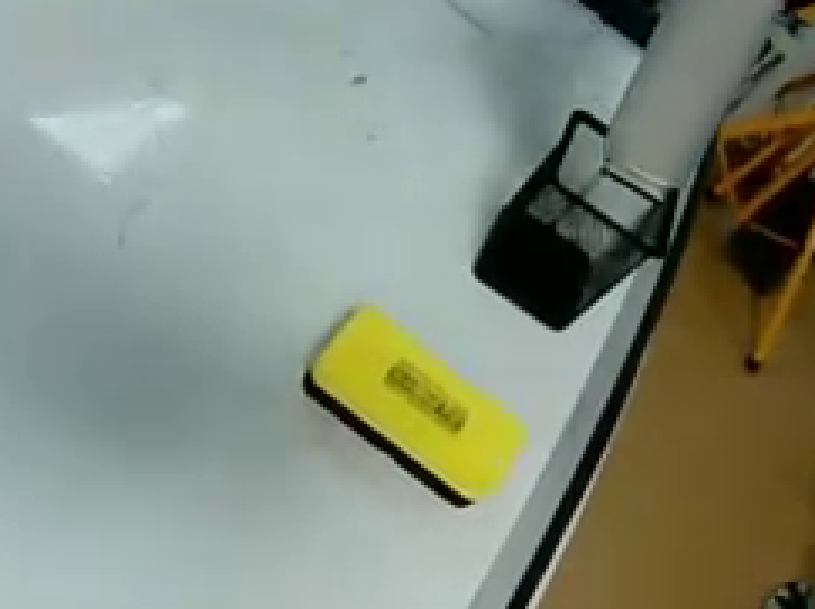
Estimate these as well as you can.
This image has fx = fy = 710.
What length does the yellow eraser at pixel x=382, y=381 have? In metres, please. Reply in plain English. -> I'd put the yellow eraser at pixel x=382, y=381 at 0.109 meters.
